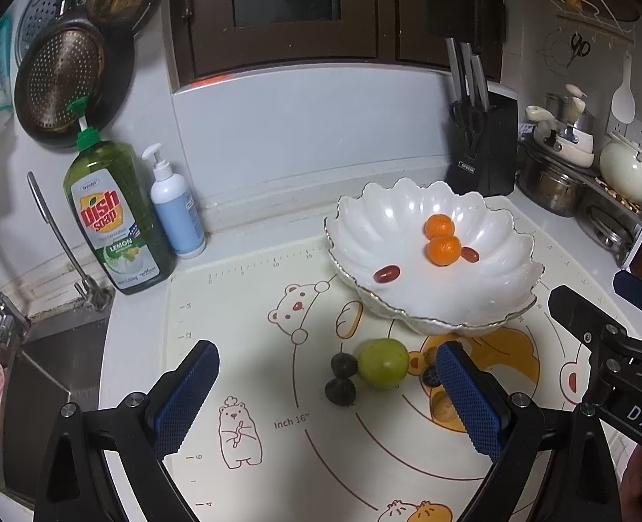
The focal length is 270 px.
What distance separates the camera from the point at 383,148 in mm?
488

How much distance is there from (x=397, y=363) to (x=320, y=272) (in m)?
0.180

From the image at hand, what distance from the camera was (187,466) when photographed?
0.598 feet

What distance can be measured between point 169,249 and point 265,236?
0.160 metres

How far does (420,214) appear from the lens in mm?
415

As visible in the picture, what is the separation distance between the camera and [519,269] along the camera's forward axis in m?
0.294

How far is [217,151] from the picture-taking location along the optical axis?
1.272 ft

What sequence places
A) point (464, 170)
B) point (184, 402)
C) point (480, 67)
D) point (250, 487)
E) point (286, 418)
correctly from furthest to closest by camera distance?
point (464, 170) > point (480, 67) > point (286, 418) > point (250, 487) > point (184, 402)

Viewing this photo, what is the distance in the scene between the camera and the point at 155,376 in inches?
10.05

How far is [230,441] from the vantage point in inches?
8.14

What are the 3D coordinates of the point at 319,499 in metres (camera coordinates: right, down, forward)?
(-0.002, 0.200, 0.165)

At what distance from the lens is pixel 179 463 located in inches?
7.23

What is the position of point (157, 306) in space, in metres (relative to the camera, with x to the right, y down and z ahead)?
(-0.232, 0.064, 0.334)

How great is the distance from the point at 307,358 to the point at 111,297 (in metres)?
0.354

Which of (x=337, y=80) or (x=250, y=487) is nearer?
(x=250, y=487)

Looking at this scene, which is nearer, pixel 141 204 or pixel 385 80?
pixel 141 204

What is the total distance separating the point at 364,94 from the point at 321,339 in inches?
15.61

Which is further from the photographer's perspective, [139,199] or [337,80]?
[337,80]

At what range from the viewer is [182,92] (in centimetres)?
30.6

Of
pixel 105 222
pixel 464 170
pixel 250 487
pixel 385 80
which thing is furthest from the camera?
pixel 464 170

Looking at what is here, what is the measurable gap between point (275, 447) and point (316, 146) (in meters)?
0.438

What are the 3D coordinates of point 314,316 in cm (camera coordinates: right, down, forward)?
(-0.8, 6.5, 31.5)

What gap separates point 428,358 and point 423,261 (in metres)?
0.153
